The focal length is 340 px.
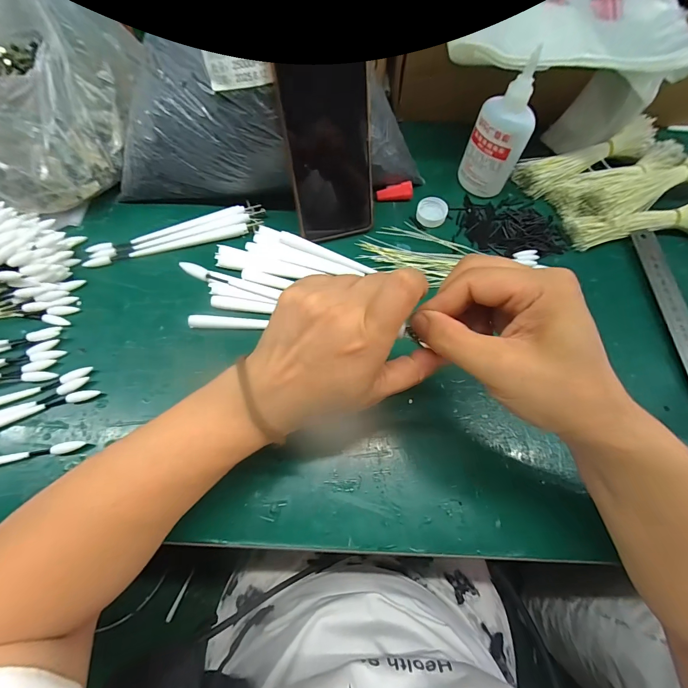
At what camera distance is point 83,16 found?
1.045ft

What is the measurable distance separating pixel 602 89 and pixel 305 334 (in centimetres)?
47.4

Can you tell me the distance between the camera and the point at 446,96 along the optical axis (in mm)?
419

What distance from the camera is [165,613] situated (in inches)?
32.41

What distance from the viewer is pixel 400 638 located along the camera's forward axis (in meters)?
0.308

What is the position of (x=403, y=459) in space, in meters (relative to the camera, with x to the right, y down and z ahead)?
(0.047, 0.092, 0.268)

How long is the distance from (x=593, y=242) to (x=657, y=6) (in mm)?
216

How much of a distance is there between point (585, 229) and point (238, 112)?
0.357 m

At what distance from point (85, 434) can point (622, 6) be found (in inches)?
24.32

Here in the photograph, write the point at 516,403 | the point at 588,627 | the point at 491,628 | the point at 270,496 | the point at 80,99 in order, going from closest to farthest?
the point at 516,403, the point at 270,496, the point at 80,99, the point at 491,628, the point at 588,627

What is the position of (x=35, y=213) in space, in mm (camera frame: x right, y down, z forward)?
(-318, -134, 347)

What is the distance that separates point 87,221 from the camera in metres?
0.368

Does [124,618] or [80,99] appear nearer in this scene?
[80,99]

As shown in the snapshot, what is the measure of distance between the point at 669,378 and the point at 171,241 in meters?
0.494

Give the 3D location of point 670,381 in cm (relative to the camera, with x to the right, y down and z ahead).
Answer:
(29.3, 3.4, 30.2)

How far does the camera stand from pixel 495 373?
162mm

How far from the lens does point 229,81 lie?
0.865 feet

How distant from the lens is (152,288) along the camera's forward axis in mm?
328

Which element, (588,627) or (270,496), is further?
(588,627)

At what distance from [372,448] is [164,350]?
203mm

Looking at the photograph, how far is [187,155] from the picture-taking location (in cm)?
32.5

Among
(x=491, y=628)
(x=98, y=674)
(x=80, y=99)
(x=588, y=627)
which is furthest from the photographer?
(x=98, y=674)
